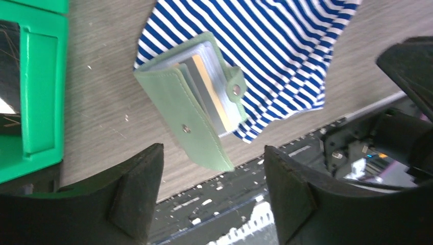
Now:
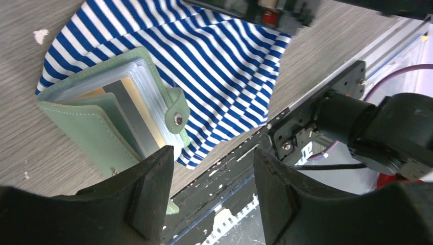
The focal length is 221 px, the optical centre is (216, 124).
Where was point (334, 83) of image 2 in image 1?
[399, 103]
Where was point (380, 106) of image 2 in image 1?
out of view
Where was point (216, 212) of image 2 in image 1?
[257, 202]
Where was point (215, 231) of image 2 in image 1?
[252, 222]
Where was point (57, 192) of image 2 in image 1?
[141, 138]
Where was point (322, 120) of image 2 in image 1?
[380, 136]
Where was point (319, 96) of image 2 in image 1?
[381, 112]
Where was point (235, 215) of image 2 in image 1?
hidden
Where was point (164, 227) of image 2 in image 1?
[209, 200]
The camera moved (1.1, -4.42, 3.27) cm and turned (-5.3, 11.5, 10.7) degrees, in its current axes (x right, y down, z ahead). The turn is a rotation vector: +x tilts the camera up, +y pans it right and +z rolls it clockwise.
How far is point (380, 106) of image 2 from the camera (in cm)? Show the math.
In image 1: out of view, so can't triangulate
Estimated depth: about 26.1 cm
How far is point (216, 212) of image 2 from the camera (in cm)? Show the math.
In image 1: (257, 202)
Lens distortion: small
Corrected for the turn = (257, 202) rotated by (5.3, -11.5, -10.7) degrees = (223, 174)
Disparity in y = 174 - 212 = -38 px
Pixels from centre = 174 - 124 = 50 px
Depth = (focal length * move down - pixels from centre * move ahead) / disparity = (221 * (-4.42) - 50 * 3.27) / (-38) = (-976.82 - 163.5) / (-38) = -1140.32 / (-38) = 30.0 cm
